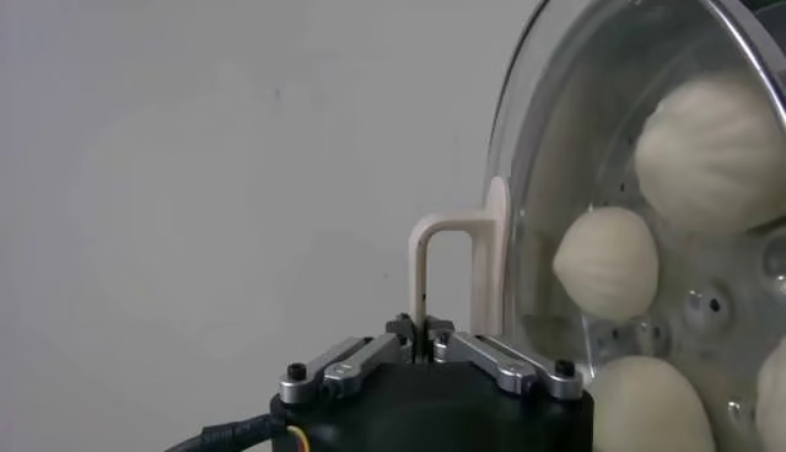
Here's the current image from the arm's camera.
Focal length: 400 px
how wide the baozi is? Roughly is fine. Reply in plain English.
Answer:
The baozi has a width of 6 centimeters.
